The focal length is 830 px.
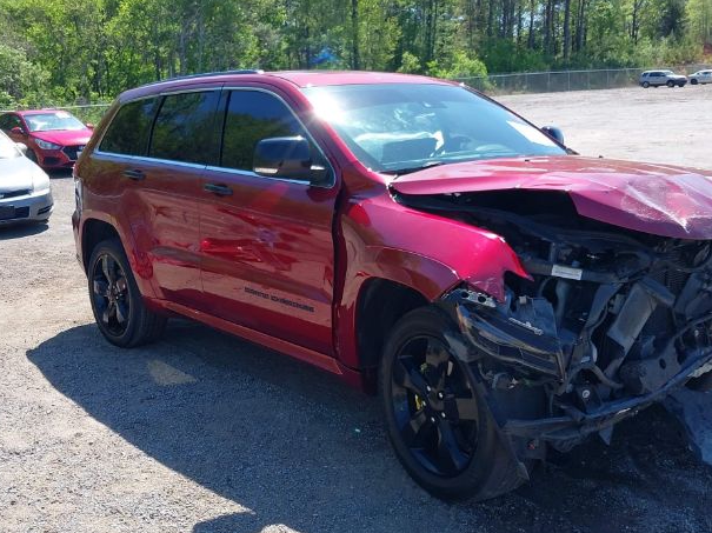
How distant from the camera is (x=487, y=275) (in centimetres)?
332

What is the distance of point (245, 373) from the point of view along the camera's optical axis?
566cm

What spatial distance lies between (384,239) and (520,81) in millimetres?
62435

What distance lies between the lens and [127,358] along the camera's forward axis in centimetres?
611

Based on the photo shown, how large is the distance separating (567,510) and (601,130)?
24.5 meters

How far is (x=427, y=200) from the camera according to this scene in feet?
12.9

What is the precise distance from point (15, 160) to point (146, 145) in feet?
26.2

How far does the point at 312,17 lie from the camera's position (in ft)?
226

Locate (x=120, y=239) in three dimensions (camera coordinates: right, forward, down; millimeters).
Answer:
(-1734, 6067, -199)

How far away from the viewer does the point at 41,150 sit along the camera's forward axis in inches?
752

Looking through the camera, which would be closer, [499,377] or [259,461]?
[499,377]

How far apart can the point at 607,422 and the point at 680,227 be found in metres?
0.85

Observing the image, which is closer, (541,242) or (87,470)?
(541,242)

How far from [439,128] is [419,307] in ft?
4.57

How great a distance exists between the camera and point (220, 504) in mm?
3912

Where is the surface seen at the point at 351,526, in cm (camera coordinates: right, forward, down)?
(-2, 368, 115)

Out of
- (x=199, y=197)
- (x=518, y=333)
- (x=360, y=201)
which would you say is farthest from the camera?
(x=199, y=197)

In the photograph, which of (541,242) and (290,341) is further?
(290,341)

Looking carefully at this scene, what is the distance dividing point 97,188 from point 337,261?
2827 millimetres

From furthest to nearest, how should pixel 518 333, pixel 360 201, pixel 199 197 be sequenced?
pixel 199 197 > pixel 360 201 > pixel 518 333

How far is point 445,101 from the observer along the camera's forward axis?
518cm

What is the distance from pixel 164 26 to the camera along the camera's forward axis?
2422 inches

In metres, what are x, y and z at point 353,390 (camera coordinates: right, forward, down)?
(-0.02, 5.34, 0.79)
